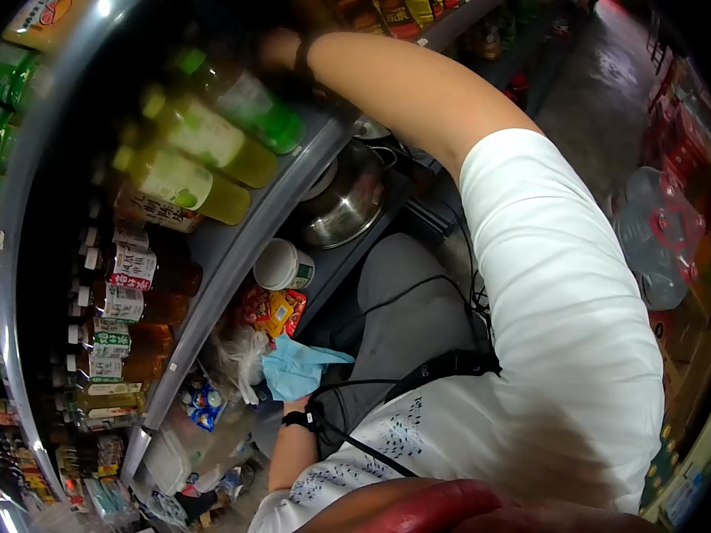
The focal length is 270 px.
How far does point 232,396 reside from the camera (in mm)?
660

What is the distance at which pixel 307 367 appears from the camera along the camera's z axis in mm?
625

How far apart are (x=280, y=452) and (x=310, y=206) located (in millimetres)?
615

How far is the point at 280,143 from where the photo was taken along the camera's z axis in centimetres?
34.8

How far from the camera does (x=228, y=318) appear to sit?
71.3 cm

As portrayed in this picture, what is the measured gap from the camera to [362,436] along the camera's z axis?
0.313m

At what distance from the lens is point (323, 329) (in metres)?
1.022

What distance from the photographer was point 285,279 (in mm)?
626

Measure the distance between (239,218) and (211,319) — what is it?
182 millimetres

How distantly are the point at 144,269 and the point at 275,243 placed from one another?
35.2cm

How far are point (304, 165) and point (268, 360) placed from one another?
45.3 centimetres

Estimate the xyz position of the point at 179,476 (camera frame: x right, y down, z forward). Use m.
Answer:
(-0.492, 0.589, 0.476)

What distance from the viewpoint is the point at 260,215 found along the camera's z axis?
15.17 inches

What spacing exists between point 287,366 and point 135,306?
0.387 meters

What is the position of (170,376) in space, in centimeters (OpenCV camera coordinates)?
(-36.7, 21.6, 42.2)

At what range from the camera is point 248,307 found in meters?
0.739

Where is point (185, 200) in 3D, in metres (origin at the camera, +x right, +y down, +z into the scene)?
(-0.214, -0.088, 0.292)
